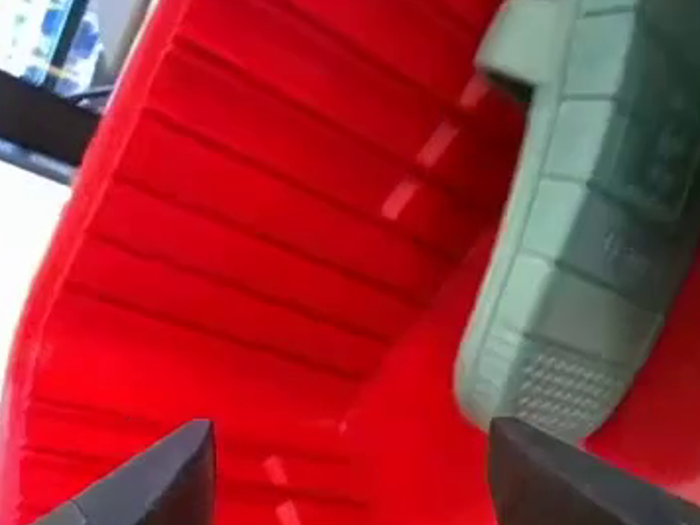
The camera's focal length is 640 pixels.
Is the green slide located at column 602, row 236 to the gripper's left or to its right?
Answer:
Right
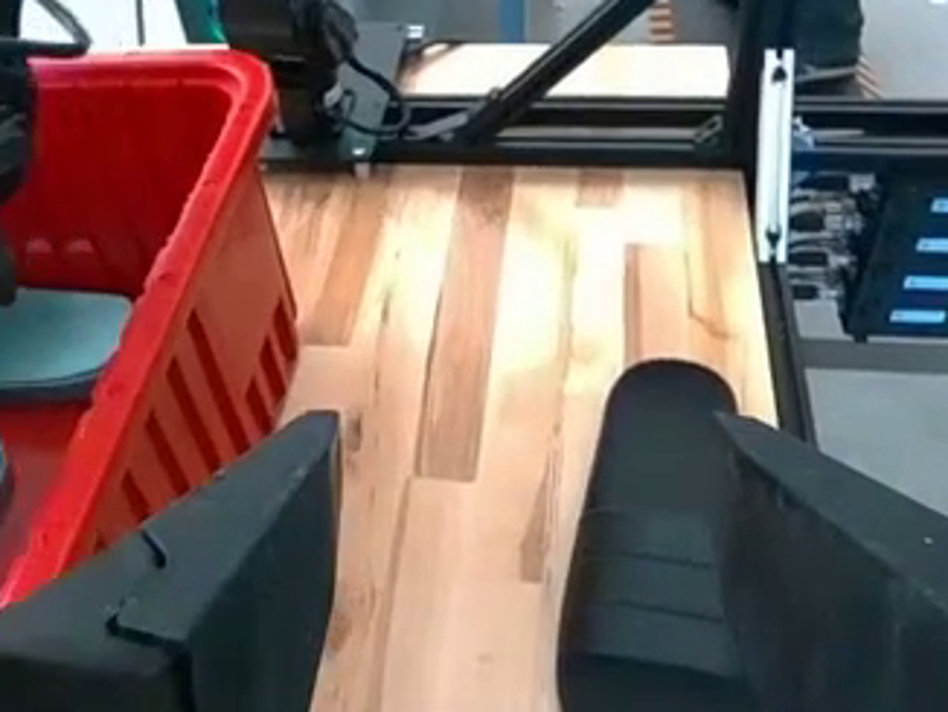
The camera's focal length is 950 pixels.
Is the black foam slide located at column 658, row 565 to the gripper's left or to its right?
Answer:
Right
